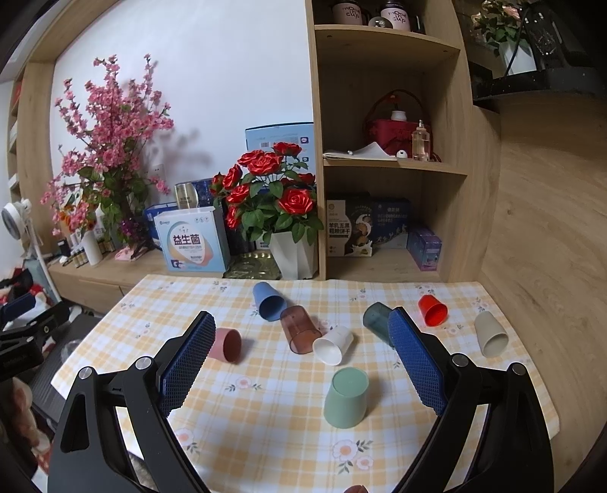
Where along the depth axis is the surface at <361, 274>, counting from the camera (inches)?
About 30.5 inches.
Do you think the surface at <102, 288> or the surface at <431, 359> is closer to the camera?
The surface at <431, 359>.
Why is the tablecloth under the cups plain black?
It isn't plain black; the tablecloth has a yellow and white checked pattern with flowers.
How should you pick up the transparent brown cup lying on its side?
Close your fingers gently around its sides, because it may crack if squeezed hard, and lift it slowly.
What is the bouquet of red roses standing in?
The red roses are standing in a white vase.
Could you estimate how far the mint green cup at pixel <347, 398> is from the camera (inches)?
About 10.4 inches.
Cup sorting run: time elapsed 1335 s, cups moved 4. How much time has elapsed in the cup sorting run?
1335 s
